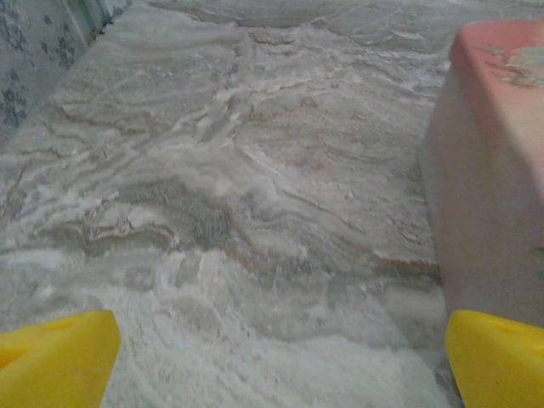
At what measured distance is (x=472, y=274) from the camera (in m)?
0.14

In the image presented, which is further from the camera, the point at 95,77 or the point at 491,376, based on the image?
the point at 95,77

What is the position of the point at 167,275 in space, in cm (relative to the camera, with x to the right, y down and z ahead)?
(-6.0, 3.9, 18.2)

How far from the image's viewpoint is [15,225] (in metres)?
0.21

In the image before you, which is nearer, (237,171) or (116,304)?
(116,304)

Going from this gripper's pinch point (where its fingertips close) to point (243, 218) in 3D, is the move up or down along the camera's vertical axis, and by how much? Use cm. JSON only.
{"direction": "up", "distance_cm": 2.7}

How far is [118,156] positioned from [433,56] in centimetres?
29.3

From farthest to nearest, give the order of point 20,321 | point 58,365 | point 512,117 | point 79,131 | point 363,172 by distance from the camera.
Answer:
point 79,131
point 363,172
point 20,321
point 512,117
point 58,365

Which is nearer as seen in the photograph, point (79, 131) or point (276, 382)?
point (276, 382)

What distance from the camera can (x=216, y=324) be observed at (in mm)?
164

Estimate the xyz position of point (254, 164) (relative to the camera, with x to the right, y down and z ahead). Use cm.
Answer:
(-1.5, -2.8, 23.3)

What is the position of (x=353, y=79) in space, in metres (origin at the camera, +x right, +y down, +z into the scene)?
(0.068, -0.110, 0.293)

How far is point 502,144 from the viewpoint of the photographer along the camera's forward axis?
0.12 m

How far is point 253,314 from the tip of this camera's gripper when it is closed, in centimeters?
7.7

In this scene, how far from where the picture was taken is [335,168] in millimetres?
226

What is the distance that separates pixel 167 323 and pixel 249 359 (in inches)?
1.79

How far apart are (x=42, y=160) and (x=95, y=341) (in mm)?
219

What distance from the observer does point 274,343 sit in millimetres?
157

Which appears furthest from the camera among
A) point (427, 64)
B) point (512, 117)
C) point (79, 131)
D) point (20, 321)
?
point (427, 64)

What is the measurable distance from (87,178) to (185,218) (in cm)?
8.6

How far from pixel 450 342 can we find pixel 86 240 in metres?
0.20

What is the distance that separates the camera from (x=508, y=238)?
115mm

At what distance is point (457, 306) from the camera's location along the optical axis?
15.2 cm

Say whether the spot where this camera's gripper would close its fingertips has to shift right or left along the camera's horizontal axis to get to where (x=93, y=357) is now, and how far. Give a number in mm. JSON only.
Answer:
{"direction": "left", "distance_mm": 48}

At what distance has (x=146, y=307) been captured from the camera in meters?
0.17

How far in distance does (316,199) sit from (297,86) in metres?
0.13

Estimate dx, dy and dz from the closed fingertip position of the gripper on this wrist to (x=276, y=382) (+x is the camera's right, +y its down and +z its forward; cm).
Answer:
(-0.1, 4.4, 5.4)
